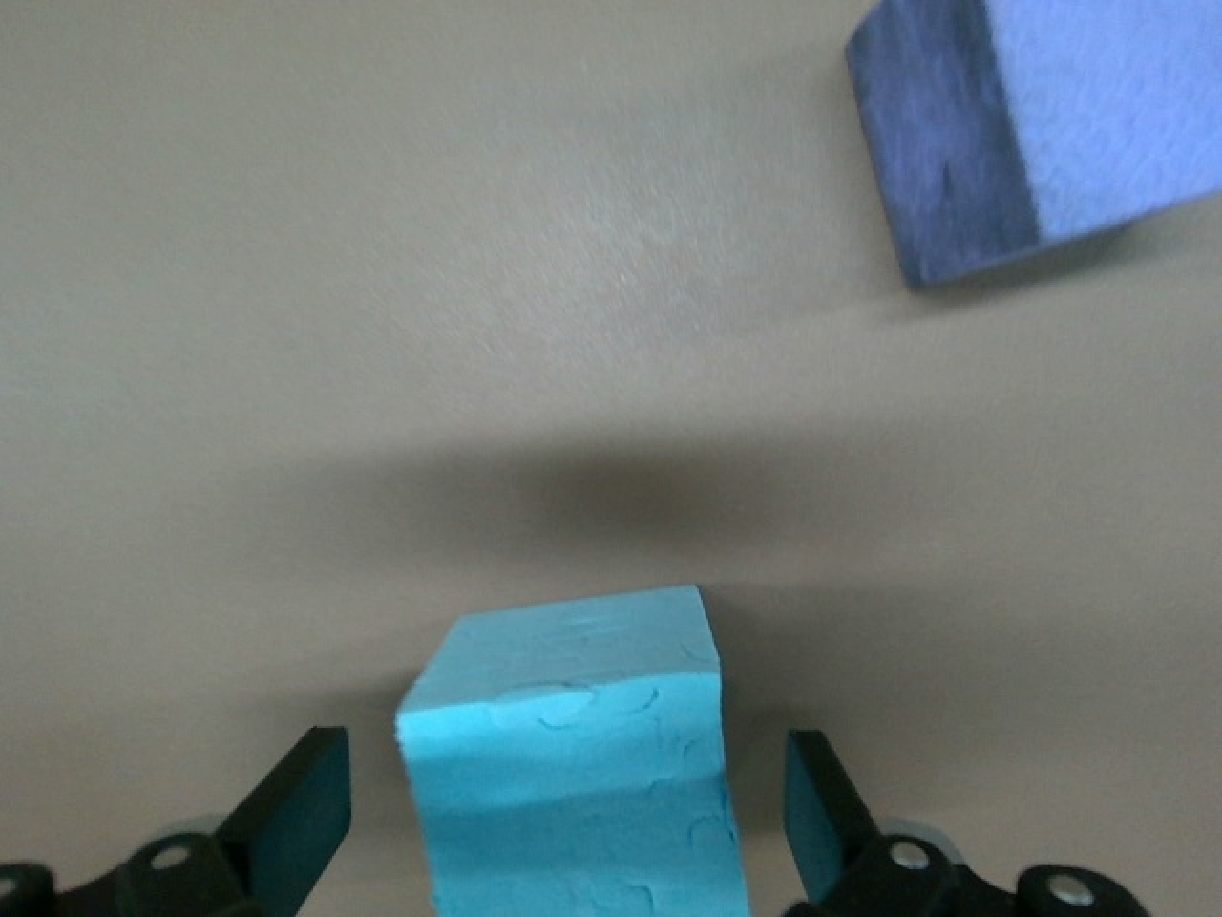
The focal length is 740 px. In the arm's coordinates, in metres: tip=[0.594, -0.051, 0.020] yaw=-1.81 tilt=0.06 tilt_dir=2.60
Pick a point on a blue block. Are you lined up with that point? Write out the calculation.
Blue block: pixel (568, 767)
Where the gripper would land: (570, 746)
Offset right in the picture: about 0.002 m
Offset up in the picture: about 0.011 m, ignoring height (the point only appears below the landing spot because of the viewpoint)
Picture right, in the arm's axes = (cos(yaw), sin(yaw)) = (cos(-1.81), sin(-1.81)) = (-0.237, -0.972)
Picture up, in the arm's axes = (-sin(yaw), cos(yaw)) = (0.972, -0.237)
Move = offset right * picture right + offset up * picture up = 0.002 * (-0.237, -0.972) + 0.011 * (0.972, -0.237) = (0.010, -0.005) m
Target = tip + move = (0.594, -0.051) + (0.010, -0.005) = (0.604, -0.056) m
Distance to move = sqrt(0.010^2 + (-0.005)^2) = 0.011 m
Lined up (within 0.02 m)? 0.011 < 0.02, so yes
